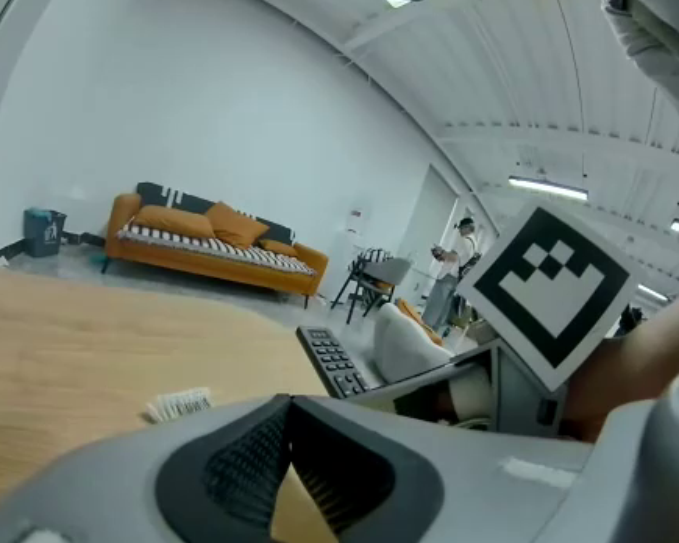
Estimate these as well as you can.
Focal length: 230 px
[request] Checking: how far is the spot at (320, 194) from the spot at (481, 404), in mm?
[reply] The estimated distance from the spot at (481, 404) to the spot at (320, 194) is 2630 millimeters.
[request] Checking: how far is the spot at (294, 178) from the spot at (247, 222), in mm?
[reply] The estimated distance from the spot at (247, 222) to the spot at (294, 178) is 796 millimeters.
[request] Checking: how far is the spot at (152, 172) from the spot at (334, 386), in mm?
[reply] The estimated distance from the spot at (334, 386) to the spot at (152, 172) is 2188 millimeters.
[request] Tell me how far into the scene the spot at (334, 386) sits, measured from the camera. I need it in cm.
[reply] Seen from the camera, the spot at (334, 386) lies at a depth of 17.9 centimeters.
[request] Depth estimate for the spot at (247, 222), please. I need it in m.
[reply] Relative to the camera, the spot at (247, 222) sits at a depth of 1.821 meters.
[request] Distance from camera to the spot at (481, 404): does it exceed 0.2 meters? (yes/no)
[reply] No
